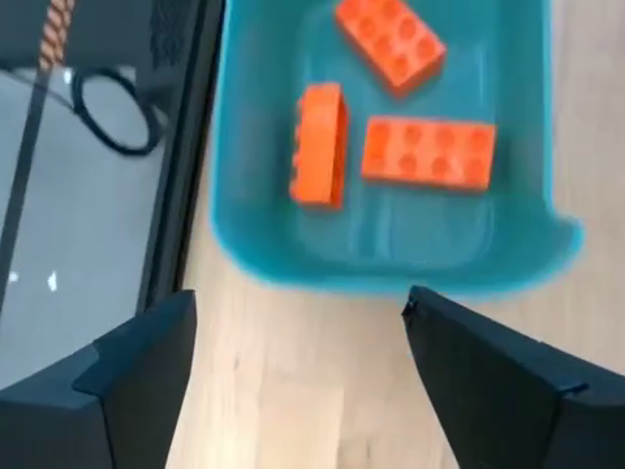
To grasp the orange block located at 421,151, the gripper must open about 3.1 centimeters.
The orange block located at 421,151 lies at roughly 20.1 centimeters from the camera.
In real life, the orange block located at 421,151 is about 5.8 centimeters long.
